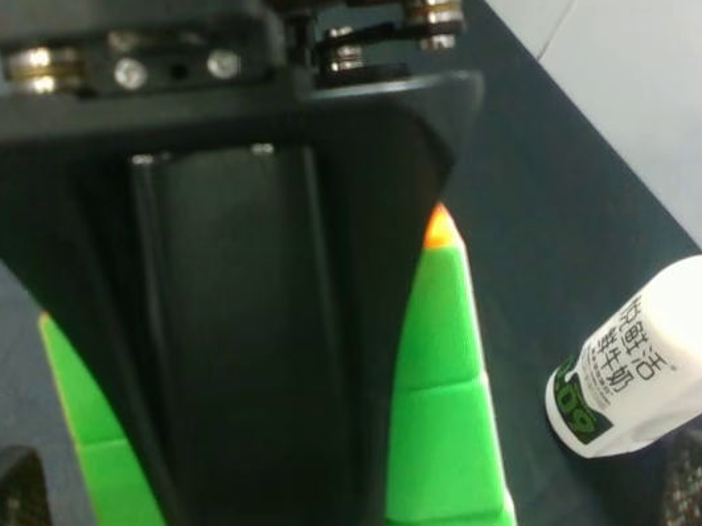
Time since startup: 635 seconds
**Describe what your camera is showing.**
A black gripper is in front of a bright green tiled object on a dark surface, with a white bottle lying to the right.

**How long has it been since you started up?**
635 seconds

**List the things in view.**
Black gripper, green tiled object, white bottle, dark surface

**Checking: how far is the white bottle at [641, 374] from my camera right now? [centimeters] Round it. Write numbers in words.**
Thirty-four centimetres.

**If you stretched a string from point [41, 521] straight to the white bottle at [641, 374], how long would it be? [centimeters] Round it. Write numbers in words.**
Twenty-nine centimetres.

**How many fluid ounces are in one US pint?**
16 fluid ounces

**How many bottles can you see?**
I can see one bottle.

